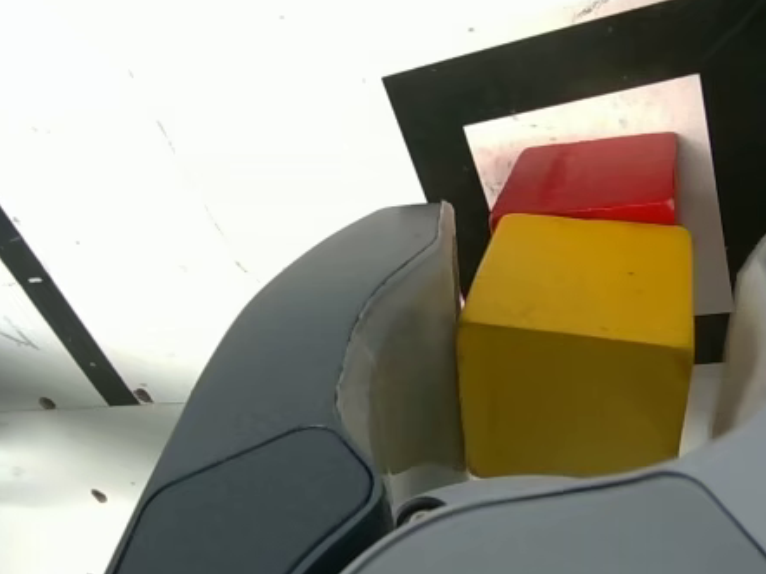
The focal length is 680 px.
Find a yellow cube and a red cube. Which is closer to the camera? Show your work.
Yellow cube: at (574, 349), depth ≈ 11.4 cm
Red cube: at (593, 176), depth ≈ 15.7 cm
Compare the depths: 11.4 < 15.7
Closer: yellow cube
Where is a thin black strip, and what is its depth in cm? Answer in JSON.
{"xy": [4, 248], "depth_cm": 26.8}
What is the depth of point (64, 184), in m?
0.24
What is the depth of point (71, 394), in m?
0.31
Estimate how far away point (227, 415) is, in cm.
7.8
